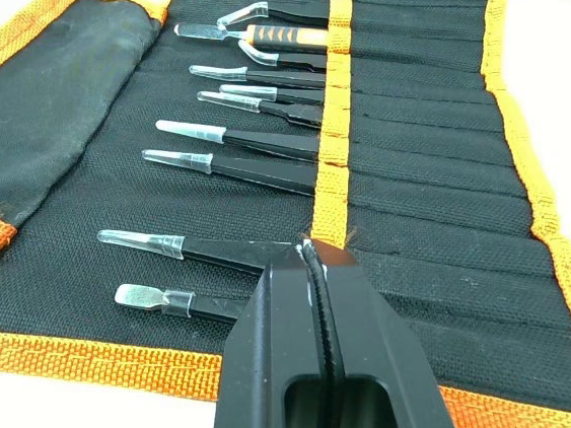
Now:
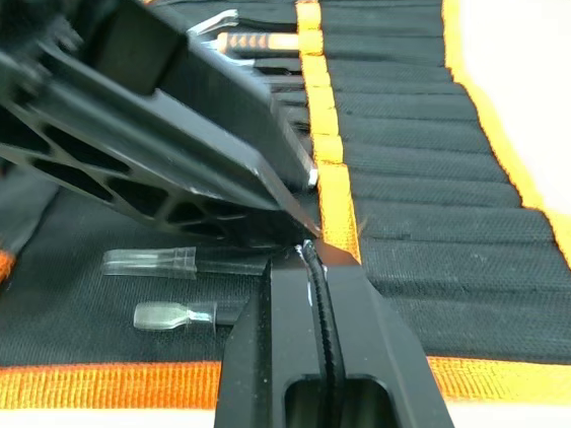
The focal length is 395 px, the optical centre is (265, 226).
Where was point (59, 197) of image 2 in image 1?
[68, 175]
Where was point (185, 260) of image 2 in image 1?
[172, 247]
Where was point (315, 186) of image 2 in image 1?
[312, 187]
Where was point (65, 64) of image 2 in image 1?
moved
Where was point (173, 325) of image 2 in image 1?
[151, 310]
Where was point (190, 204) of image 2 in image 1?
moved
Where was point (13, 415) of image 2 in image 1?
out of view
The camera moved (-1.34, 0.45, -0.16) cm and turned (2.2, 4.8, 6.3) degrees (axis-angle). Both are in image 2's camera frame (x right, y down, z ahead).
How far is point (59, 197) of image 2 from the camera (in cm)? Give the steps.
Match in image 1: (68, 175)
Lens distortion: small
With the camera's turn undone = (68, 175) rotated by (-2.2, -4.8, -6.3) degrees = (22, 213)
Disparity in x = 22 - 59 = -37 px
Pixels from centre = 22 - 265 = -243 px
Depth = (focal length * move right - pixels from centre * move ahead) / disparity = (395 * (-1.34) - (-243) * (-0.16)) / (-37) = (-529.3 - 38.88) / (-37) = -568.18 / (-37) = 15.4 cm
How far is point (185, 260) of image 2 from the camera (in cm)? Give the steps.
Match in image 1: (172, 247)
Lens distortion: small
With the camera's turn undone = (172, 247) rotated by (-2.2, -4.8, -6.3) degrees = (140, 275)
Disparity in x = 140 - 185 = -45 px
Pixels from centre = 140 - 265 = -125 px
Depth = (focal length * move right - pixels from centre * move ahead) / disparity = (395 * (-1.34) - (-125) * (-0.16)) / (-45) = (-529.3 - 20) / (-45) = -549.3 / (-45) = 12.2 cm
